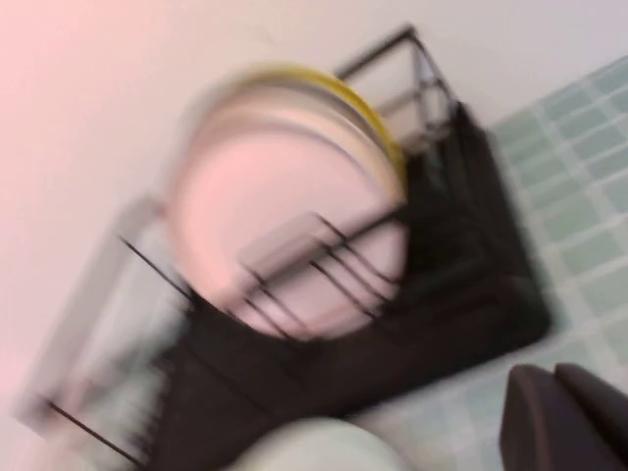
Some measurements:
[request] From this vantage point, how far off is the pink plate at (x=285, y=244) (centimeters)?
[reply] About 48.7 centimeters.
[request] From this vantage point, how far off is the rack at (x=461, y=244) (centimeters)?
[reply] About 43.1 centimeters.
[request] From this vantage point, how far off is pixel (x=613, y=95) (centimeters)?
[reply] About 46.0 centimeters.
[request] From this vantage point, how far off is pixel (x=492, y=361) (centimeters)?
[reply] About 36.3 centimeters.
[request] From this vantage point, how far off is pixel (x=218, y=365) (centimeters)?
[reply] About 52.9 centimeters.
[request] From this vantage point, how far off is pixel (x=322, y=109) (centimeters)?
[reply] About 43.8 centimeters.
